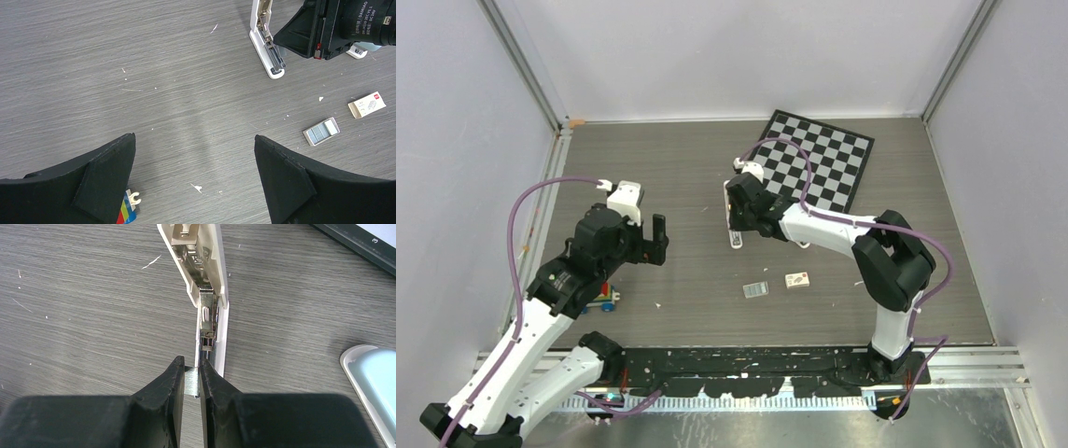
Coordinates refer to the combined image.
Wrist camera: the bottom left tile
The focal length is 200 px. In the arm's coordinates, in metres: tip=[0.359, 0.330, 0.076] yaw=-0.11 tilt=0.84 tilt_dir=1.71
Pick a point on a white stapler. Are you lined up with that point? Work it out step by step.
White stapler: at (210, 294)
Where the gripper would land, going straight down: (207, 352)
Offset right in the picture ≈ 0.012 m
Offset up in the picture ≈ 0.051 m
Picture right, in the arm's axes = (cos(yaw), sin(yaw)) = (cos(-0.11), sin(-0.11)) = (0.994, -0.110)
Picture up, in the arm's axes = (-sin(yaw), cos(yaw)) = (0.110, 0.994)
Move = offset right × picture right + offset up × picture up = 0.012 × (0.994, -0.110) + 0.051 × (0.110, 0.994) = (0.018, 0.049) m
New position = tip + move = (0.359, 0.330) + (0.018, 0.049) = (0.377, 0.379) m
Distance to move = √(0.018² + 0.049²) = 0.052 m
Lined up (within 0.02 m)? 0.052 ≥ 0.02, so no
